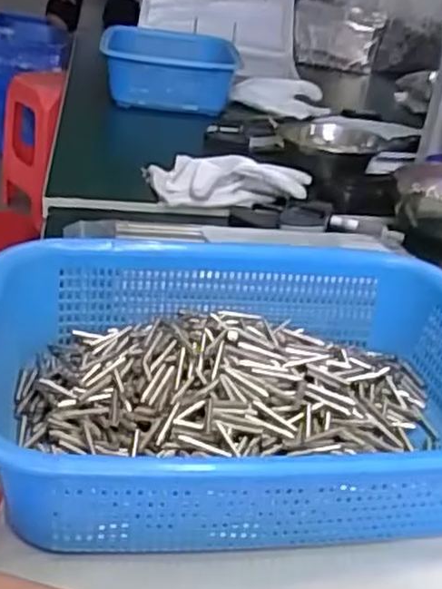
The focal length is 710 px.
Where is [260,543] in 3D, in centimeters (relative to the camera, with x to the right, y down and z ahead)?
(1.8, 11.5, 32.0)

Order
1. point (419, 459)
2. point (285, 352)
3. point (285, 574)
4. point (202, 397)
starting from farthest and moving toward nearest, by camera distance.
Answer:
point (285, 352) → point (202, 397) → point (285, 574) → point (419, 459)

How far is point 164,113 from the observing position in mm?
1060

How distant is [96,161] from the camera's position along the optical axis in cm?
114.4

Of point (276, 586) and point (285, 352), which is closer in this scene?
point (276, 586)

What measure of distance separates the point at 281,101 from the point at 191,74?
0.18 metres

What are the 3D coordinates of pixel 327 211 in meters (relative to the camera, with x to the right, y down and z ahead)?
(0.100, -0.078, 0.676)

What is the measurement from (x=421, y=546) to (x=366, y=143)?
0.58 metres

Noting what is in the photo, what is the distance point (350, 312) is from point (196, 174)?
304 millimetres

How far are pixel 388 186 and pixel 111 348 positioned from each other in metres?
0.43

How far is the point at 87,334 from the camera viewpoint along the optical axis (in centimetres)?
44.0

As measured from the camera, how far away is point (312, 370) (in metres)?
0.43

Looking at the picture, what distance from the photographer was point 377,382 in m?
0.44

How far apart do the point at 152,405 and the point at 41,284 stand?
10.5cm

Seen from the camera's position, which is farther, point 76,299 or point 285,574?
point 76,299

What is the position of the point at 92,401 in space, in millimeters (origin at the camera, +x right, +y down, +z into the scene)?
(-71, 59, 382)

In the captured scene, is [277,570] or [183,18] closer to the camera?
[277,570]

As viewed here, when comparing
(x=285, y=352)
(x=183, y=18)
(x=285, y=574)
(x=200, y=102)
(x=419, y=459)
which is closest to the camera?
(x=419, y=459)

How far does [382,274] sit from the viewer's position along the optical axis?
46.8 cm

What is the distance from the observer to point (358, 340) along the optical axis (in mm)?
483

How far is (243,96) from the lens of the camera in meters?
1.15

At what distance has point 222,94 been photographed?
3.444ft

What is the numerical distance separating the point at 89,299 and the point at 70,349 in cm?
3.4
